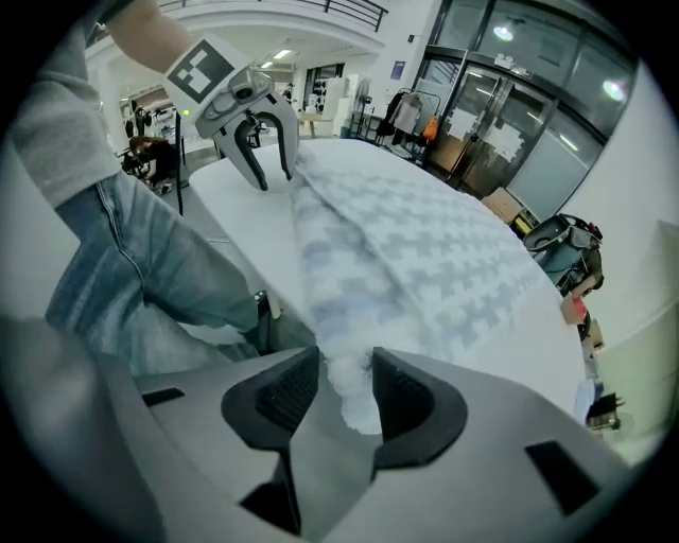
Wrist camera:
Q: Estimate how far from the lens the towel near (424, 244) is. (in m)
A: 0.195
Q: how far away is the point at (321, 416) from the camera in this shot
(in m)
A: 0.570
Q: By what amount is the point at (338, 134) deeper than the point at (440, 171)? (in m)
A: 0.797
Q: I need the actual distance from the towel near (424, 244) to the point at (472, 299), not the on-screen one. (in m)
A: 0.091
